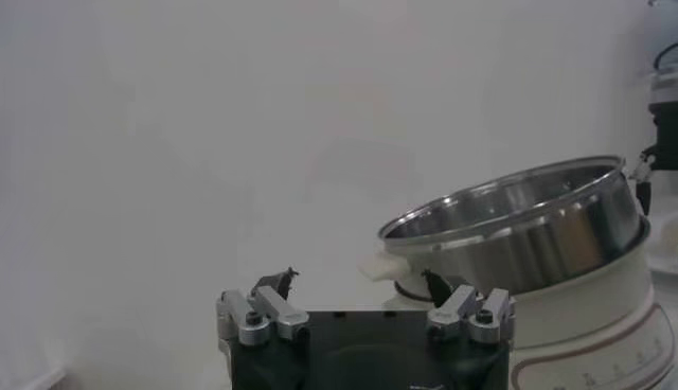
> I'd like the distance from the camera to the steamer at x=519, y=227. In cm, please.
31.1 centimeters
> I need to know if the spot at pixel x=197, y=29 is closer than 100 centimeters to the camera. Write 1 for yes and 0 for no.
1
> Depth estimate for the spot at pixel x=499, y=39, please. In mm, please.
828 millimeters
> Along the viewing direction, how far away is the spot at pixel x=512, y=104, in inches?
32.8 inches
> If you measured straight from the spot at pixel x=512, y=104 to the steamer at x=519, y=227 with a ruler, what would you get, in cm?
63.2 centimeters
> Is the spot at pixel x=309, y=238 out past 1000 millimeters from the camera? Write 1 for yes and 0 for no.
0
